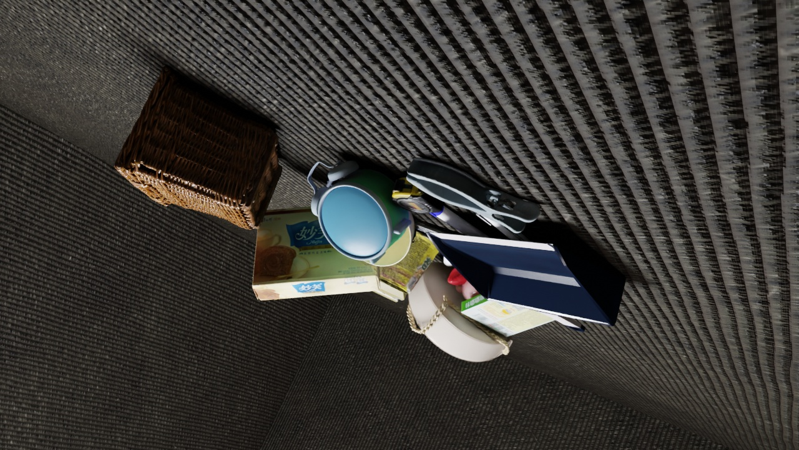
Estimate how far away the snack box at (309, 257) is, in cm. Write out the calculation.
Edges: (253, 268), (376, 269)
Real size ≈ 21.1 cm
Apparent size = √((376 - 253)² + (269 - 268)²) = 123 px
Focal length ≈ 570 px
Depth = focal length · real size / apparent size = 570 · 21.1 / 123 = 97.8 cm
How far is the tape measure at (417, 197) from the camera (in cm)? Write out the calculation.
Edges: (395, 182), (439, 214)
Real size ≈ 7.3 cm
Apparent size = √((439 - 395)² + (214 - 182)²) = 54 px
Depth = focal length · real size / apparent size = 570 · 7.3 / 54 = 77.1 cm
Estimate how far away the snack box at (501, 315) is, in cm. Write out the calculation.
Edges: (462, 301), (544, 324)
Real size ≈ 15.3 cm
Apparent size = √((544 - 462)² + (324 - 301)²) = 85 px
Depth = focal length · real size / apparent size = 570 · 15.3 / 85 = 102.6 cm
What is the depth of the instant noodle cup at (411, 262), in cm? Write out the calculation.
Edges: (386, 283), (431, 241)
Real size ≈ 11.8 cm
Apparent size = √((431 - 386)² + (283 - 241)²) = 62 px
Depth = focal length · real size / apparent size = 570 · 11.8 / 62 = 108.5 cm
